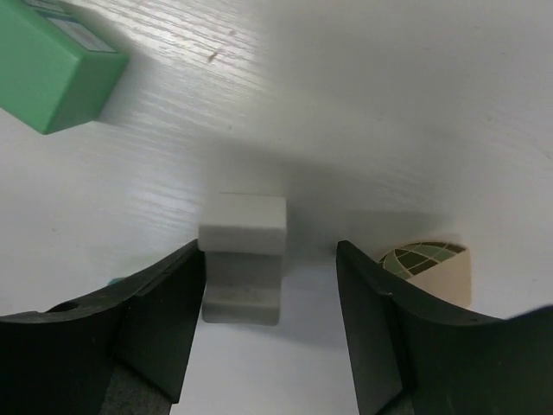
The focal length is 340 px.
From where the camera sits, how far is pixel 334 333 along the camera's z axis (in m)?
0.171

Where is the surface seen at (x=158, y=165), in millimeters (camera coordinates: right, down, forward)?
(-51, -16, 137)

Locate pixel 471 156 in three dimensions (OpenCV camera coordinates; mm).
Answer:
(74, -19, 133)

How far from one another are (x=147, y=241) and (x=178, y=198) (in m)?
0.027

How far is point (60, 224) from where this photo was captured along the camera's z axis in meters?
0.148

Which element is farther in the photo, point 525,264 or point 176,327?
point 525,264

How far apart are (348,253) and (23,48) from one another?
0.388 ft

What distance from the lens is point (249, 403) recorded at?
0.192 meters

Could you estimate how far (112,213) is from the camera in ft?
0.477

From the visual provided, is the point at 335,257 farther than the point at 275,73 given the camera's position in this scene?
Yes

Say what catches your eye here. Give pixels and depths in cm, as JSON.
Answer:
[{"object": "stickered green block", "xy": [54, 73], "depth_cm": 9.5}, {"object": "pale block", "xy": [243, 226], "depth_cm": 11.6}]

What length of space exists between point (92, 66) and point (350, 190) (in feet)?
0.328

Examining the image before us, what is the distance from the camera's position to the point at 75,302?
0.264 feet

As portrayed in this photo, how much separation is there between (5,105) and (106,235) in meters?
0.066

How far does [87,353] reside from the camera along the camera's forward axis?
60mm

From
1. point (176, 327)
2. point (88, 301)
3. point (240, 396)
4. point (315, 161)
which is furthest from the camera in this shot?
point (240, 396)

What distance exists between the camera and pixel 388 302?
0.082 meters

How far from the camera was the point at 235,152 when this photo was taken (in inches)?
5.28
